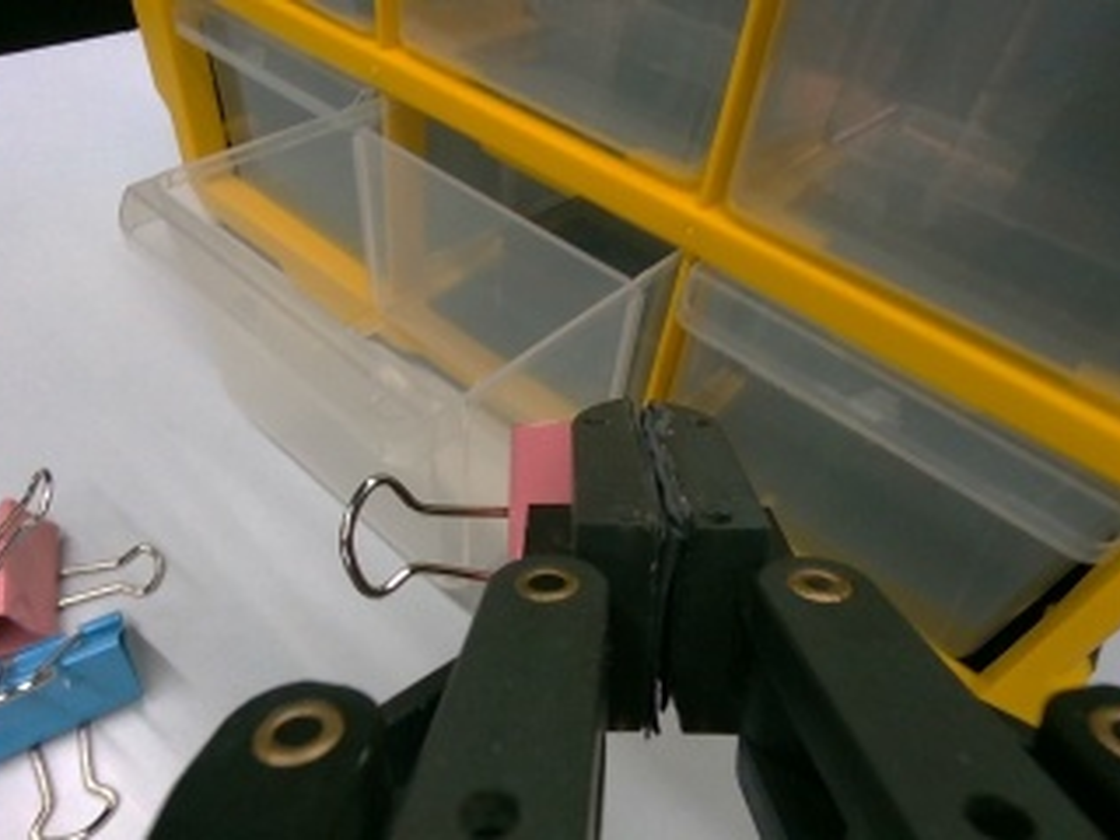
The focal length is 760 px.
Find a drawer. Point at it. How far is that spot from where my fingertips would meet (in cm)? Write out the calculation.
Where the fingertips would meet: pixel (636, 463), depth: about 11.2 cm
Drawer: pixel (904, 488), depth: about 19.6 cm
Forward = object depth - fingertip depth = 19.6 - 11.2 = 8.4 cm
Right of the fingertips: about 7.6 cm
Down from the fingertips: about 1.1 cm
Total distance = sqrt(forward^2 + right^2 + down^2) = sqrt(8.4^2 + 7.6^2 + 1.1^2) = 11.4 cm
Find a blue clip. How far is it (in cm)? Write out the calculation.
Position in the image: (22, 698)
Edges: (17, 656), (49, 737)
Span in the image = sqrt((49 - 17)^2 + (737 - 656)^2) = 87 px
Actual span: about 2.2 cm
Distance from the camera = focal length * actual span / span in the image = 760 * 2.2 / 87 = 19.2 cm
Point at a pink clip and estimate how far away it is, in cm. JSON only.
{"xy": [537, 439], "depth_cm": 11.1}
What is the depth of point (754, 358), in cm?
19.3
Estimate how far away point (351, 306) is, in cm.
28.0
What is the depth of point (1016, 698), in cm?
19.3
